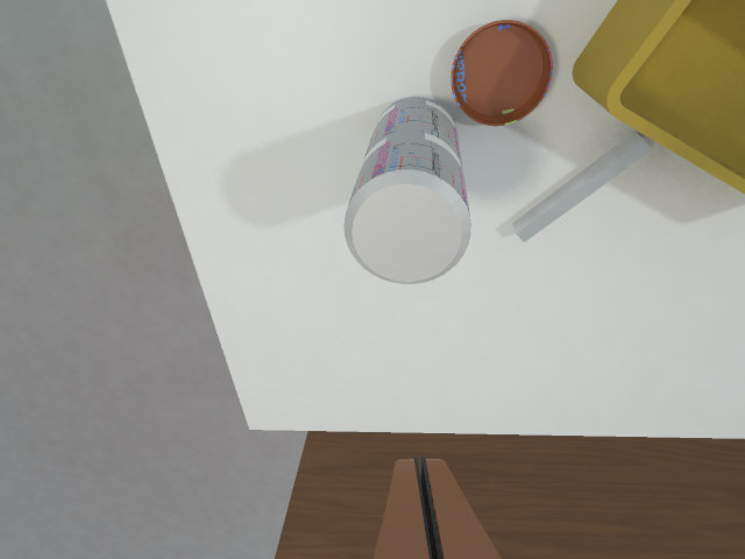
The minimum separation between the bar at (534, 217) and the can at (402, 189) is 6 cm.
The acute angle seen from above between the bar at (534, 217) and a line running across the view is 46°.
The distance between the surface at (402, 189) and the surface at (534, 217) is 16 cm.
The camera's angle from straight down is 33°.
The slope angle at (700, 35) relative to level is 0°.
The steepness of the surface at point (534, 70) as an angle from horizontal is 1°.
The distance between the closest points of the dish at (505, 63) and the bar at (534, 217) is 6 cm.
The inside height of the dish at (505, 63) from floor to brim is 1 cm.
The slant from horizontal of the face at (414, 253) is 0°.
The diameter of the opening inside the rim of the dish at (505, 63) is 5 cm.
